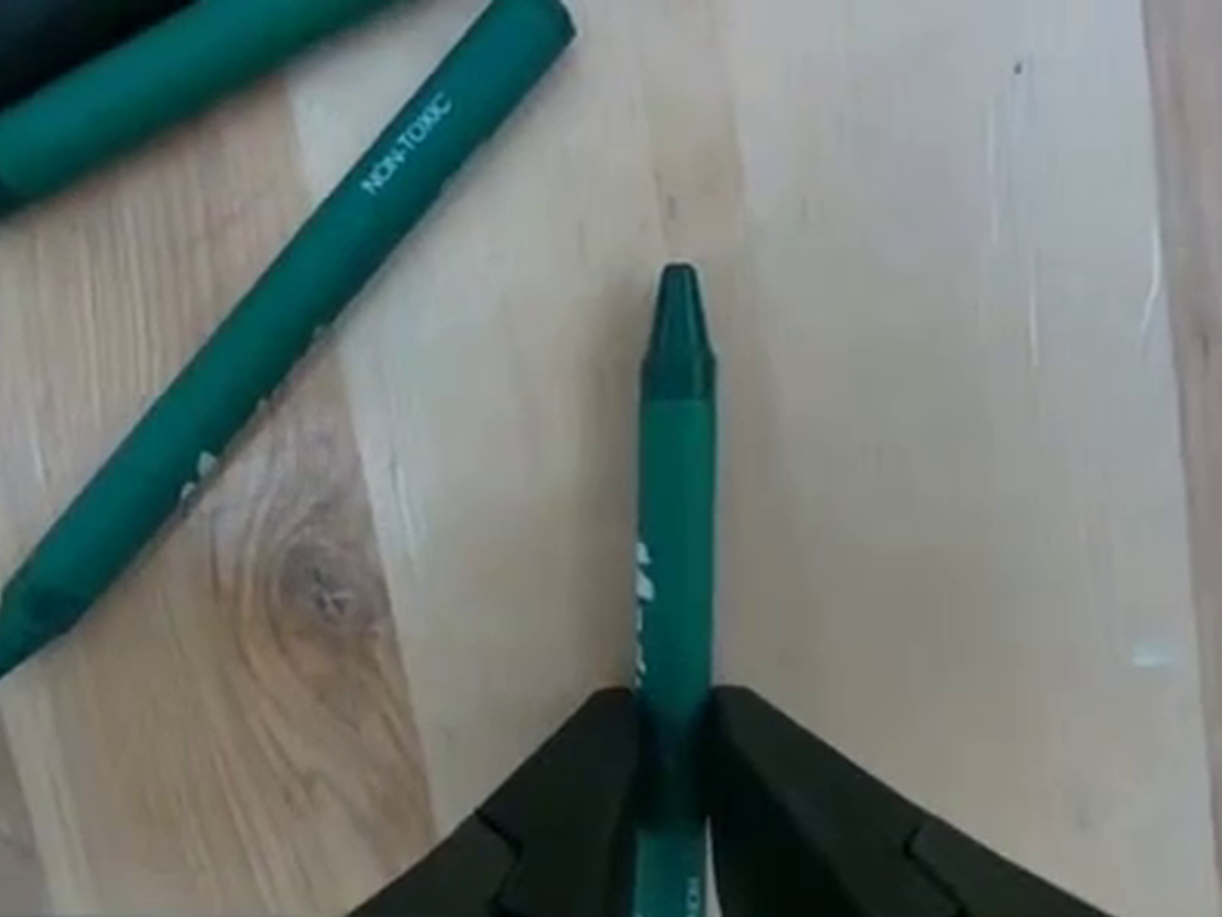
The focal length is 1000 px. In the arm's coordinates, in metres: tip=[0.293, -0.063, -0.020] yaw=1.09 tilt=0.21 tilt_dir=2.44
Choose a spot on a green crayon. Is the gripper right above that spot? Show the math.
Green crayon: pixel (285, 322)
Spot straight below the gripper: (677, 739)
Error right in the image ≈ -0.038 m
Error up in the image ≈ 0.045 m
Image right, in the arm's axes = (cos(yaw), sin(yaw)) = (cos(1.09), sin(1.09)) = (0.462, 0.887)
Image up, in the arm's axes = (-sin(yaw), cos(yaw)) = (-0.887, 0.462)
Move = error right * image right + error up * image up = -0.038 * (0.462, 0.887) + 0.045 * (-0.887, 0.462) = (-0.057, -0.013) m
New position = tip + move = (0.293, -0.063) + (-0.057, -0.013) = (0.236, -0.076) m
Length of the move = sqrt((-0.057)^2 + (-0.013)^2) = 0.058 m
Lined up (within 0.02 m)? 0.058 >= 0.02, so no
